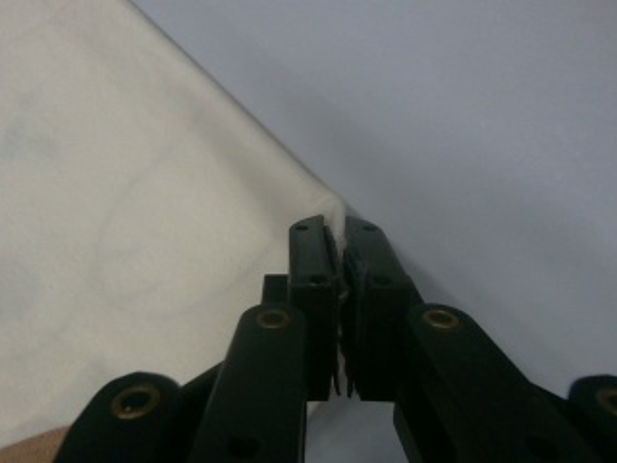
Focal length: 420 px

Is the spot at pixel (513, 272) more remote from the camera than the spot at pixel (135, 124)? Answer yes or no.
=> No
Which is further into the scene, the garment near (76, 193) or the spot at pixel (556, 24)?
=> The spot at pixel (556, 24)
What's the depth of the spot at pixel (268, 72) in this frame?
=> 0.163 metres
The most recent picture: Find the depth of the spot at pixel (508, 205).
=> 0.143 metres
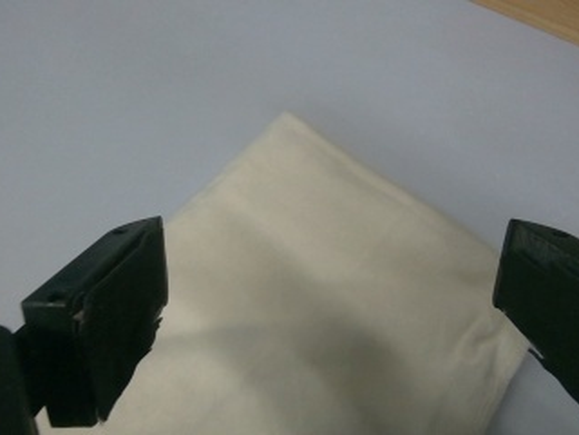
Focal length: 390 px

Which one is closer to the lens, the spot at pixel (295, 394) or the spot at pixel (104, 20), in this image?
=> The spot at pixel (295, 394)
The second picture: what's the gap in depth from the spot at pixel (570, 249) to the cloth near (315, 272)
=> 0.096 metres
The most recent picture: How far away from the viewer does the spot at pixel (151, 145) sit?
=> 0.215 metres
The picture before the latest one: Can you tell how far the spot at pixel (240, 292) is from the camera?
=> 0.116 metres
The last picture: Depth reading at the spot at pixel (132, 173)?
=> 0.208 metres
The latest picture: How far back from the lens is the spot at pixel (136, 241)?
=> 0.081 metres
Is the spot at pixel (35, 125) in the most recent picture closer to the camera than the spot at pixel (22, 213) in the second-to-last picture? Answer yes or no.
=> No
